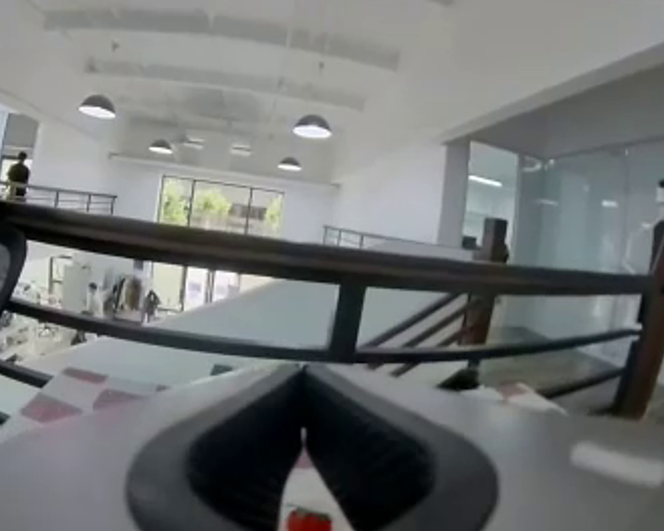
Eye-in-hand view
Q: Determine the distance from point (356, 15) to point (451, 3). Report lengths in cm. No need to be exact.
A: About 108 centimeters
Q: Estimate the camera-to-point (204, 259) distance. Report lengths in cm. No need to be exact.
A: About 55 centimeters
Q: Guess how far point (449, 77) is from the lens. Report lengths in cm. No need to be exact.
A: About 274 centimeters
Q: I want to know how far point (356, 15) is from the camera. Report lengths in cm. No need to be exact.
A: About 282 centimeters
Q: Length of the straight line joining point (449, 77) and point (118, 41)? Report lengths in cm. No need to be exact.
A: About 448 centimeters
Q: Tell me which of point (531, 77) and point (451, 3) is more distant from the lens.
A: Point (451, 3)
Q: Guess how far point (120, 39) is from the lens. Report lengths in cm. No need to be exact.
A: About 294 centimeters
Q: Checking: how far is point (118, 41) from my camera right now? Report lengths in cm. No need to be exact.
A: About 298 centimeters
